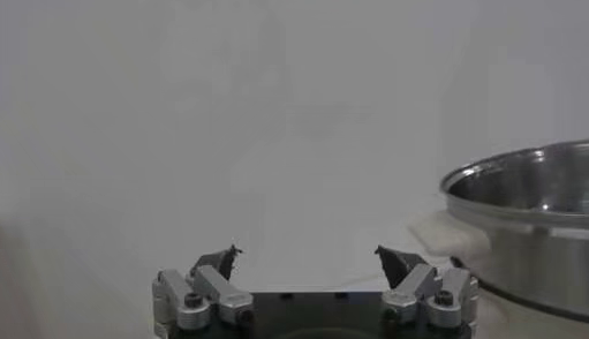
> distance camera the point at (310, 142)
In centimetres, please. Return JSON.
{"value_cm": 67.5}
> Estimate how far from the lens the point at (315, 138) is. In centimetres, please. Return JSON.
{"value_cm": 67.5}
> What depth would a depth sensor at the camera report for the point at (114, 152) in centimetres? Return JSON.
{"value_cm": 62.8}
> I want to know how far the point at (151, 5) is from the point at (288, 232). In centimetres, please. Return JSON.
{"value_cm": 44.8}
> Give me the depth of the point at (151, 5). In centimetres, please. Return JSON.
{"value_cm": 60.5}
